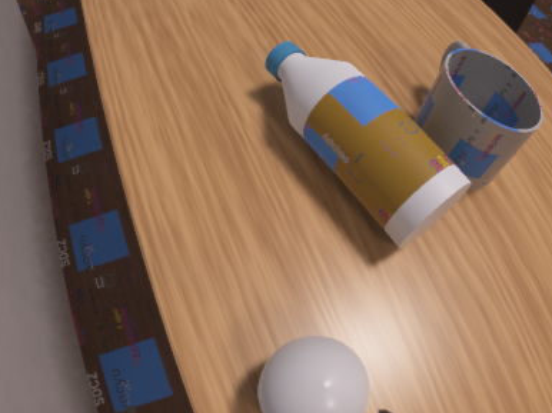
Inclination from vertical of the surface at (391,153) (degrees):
59°
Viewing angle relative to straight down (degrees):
31°
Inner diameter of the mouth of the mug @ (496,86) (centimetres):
7.9 centimeters
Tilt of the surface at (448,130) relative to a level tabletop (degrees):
90°
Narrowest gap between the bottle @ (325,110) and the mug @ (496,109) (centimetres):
2.0 centimeters
